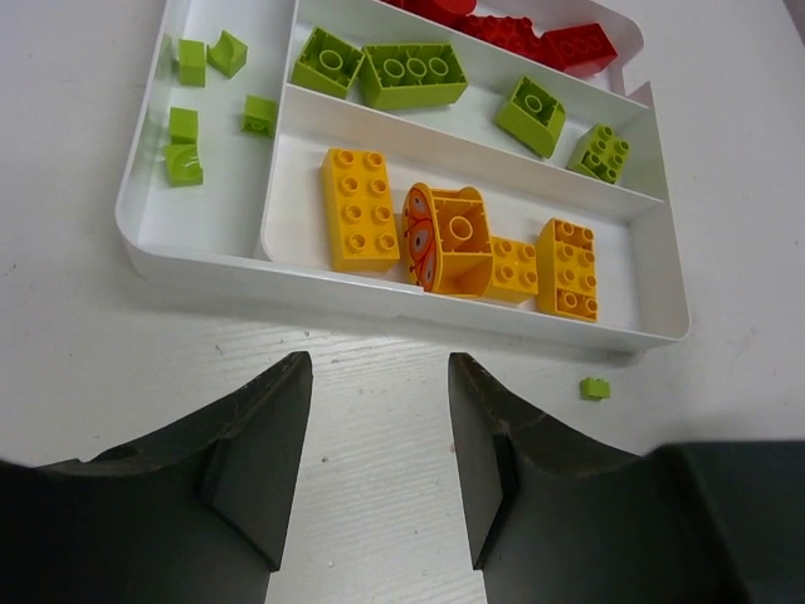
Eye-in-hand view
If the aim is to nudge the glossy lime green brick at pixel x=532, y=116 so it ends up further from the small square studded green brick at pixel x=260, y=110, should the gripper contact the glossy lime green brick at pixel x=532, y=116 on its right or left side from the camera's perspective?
left
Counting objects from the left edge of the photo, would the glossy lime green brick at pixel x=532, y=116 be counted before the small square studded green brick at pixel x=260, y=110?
no
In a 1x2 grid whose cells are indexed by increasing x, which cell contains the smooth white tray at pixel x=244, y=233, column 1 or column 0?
column 0
